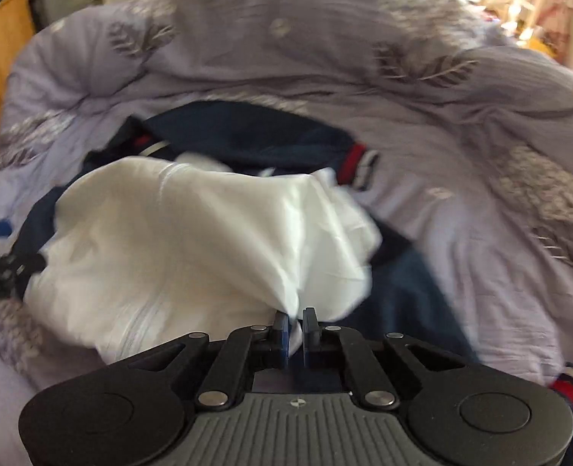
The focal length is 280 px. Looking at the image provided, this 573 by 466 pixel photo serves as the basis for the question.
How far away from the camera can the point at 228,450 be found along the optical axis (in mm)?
39

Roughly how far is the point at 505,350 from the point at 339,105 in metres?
0.434

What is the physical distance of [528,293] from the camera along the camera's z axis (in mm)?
240

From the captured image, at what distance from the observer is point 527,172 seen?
0.315m

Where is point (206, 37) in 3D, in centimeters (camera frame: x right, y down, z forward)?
(-14.6, -35.0, 40.3)

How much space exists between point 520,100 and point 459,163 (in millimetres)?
160

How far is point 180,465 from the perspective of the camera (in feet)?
0.110

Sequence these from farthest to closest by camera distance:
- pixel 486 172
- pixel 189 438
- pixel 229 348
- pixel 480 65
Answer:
pixel 486 172 → pixel 480 65 → pixel 229 348 → pixel 189 438

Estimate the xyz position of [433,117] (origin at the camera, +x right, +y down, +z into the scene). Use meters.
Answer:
(0.249, -0.200, 0.408)

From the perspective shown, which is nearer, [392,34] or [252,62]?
[392,34]

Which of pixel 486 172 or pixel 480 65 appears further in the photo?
pixel 486 172

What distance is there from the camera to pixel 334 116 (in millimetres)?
426

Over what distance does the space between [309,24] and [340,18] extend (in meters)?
0.053

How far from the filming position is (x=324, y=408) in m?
0.050

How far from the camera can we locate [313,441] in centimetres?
4.1

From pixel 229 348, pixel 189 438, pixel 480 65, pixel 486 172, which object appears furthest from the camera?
pixel 486 172

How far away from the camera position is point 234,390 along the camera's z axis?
0.055m

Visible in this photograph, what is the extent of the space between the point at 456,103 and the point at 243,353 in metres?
0.487

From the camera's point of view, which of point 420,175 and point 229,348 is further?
point 420,175

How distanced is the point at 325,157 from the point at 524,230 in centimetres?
31.3

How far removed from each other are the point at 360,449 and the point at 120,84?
2.144 feet

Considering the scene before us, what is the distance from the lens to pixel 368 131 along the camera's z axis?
0.409 metres

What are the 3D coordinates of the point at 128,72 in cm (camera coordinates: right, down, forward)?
(-32.1, -32.5, 43.7)
